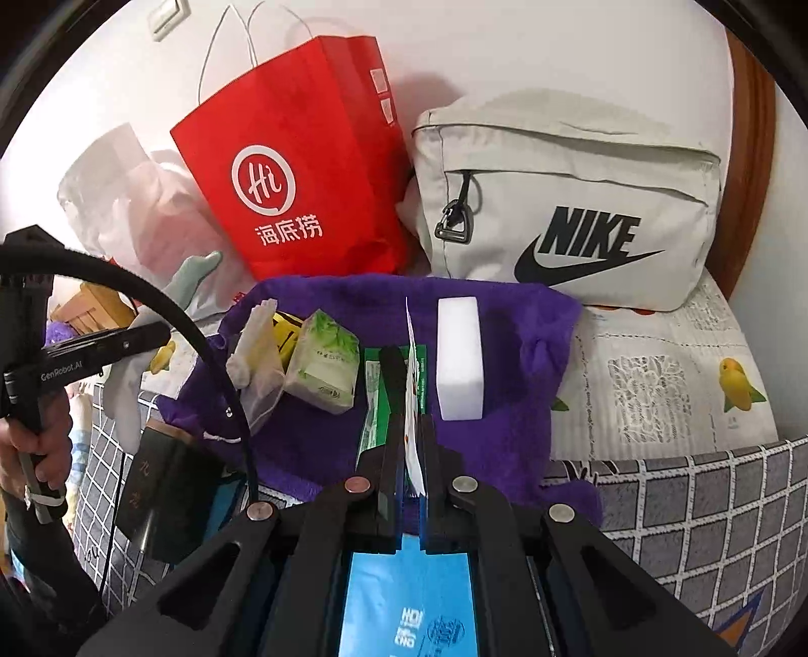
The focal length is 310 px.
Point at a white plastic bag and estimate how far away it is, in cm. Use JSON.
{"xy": [169, 229], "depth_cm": 29.8}
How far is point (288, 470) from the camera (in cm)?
22.1
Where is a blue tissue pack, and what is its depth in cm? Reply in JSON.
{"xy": [408, 603], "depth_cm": 10.8}
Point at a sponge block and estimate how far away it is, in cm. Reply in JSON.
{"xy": [458, 377], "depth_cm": 19.0}
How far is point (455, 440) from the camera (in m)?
0.214
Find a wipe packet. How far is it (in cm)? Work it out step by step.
Location: (323, 366)
Endpoints: (293, 350), (357, 372)
Size in the image = √((357 − 293)² + (372 − 350)²) = 68 px
Actual size ≈ 5.5 cm
Depth = focal length × actual size / size in the image = 310 × 5.5 / 68 = 25.1 cm
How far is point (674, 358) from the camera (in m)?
0.211
